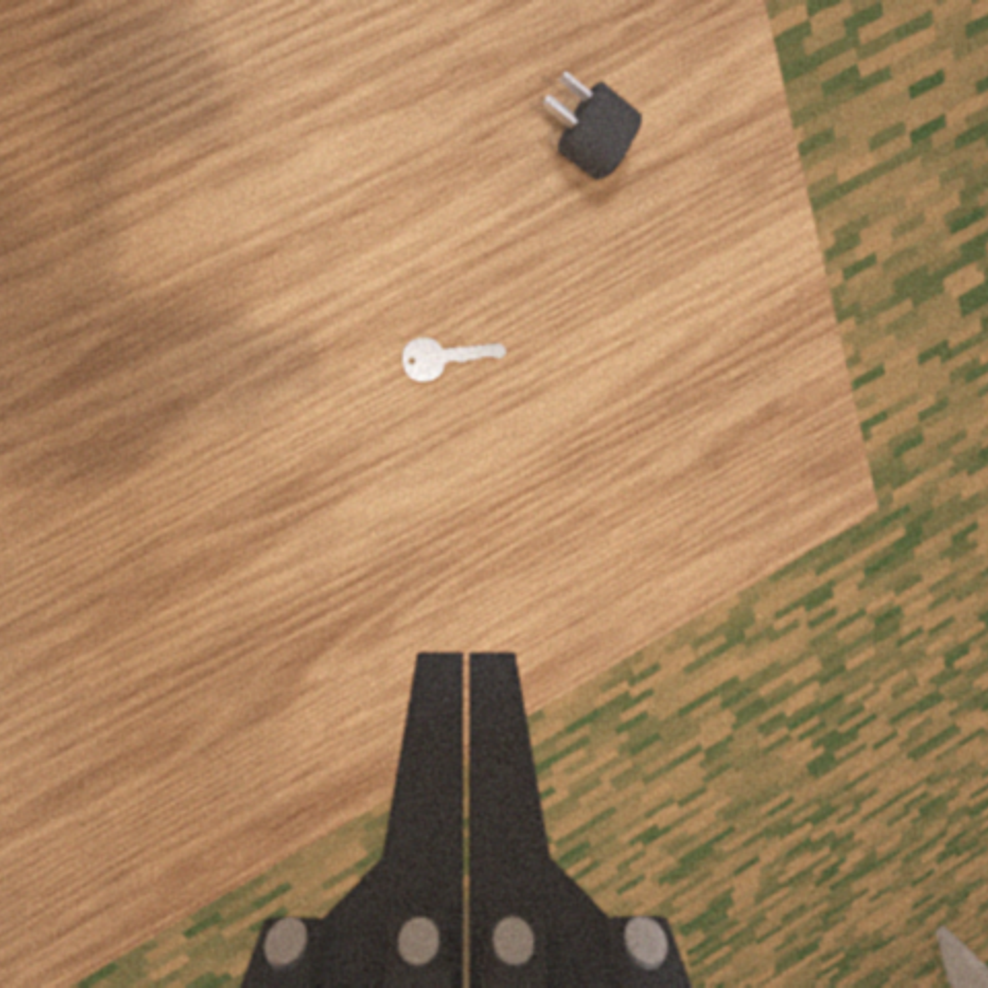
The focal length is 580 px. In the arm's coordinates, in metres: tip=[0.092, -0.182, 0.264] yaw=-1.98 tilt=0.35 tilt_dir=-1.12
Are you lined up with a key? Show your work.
Key: at (437, 357)
Going straight down, the gripper lands at: (377, 464)
Error right in the picture ≈ 0.032 m
Error up in the picture ≈ 0.054 m
Picture right, in the arm's axes = (cos(yaw), sin(yaw)) = (cos(-1.98), sin(-1.98)) = (-0.398, -0.917)
Picture up, in the arm's axes = (-sin(yaw), cos(yaw)) = (0.917, -0.398)
Move = error right × picture right + error up × picture up = 0.032 × (-0.398, -0.917) + 0.054 × (0.917, -0.398) = (0.037, -0.051) m
New position = tip + move = (0.092, -0.182) + (0.037, -0.051) = (0.129, -0.233) m
Length of the move = √(0.037² + (-0.051)²) = 0.063 m
Lined up (within 0.02 m)? 0.063 ≥ 0.02, so no
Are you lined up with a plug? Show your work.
Plug: at (595, 128)
Going straight down, the gripper lands at: (377, 464)
Error right in the picture ≈ 0.100 m
Error up in the picture ≈ 0.152 m
Picture right, in the arm's axes = (cos(yaw), sin(yaw)) = (cos(-1.98), sin(-1.98)) = (-0.398, -0.917)
Picture up, in the arm's axes = (-sin(yaw), cos(yaw)) = (0.917, -0.398)
Move = error right × picture right + error up × picture up = 0.100 × (-0.398, -0.917) + 0.152 × (0.917, -0.398) = (0.100, -0.152) m
New position = tip + move = (0.092, -0.182) + (0.100, -0.152) = (0.192, -0.334) m
Length of the move = √(0.100² + (-0.152)²) = 0.182 m
Lined up (within 0.02 m)? 0.182 ≥ 0.02, so no
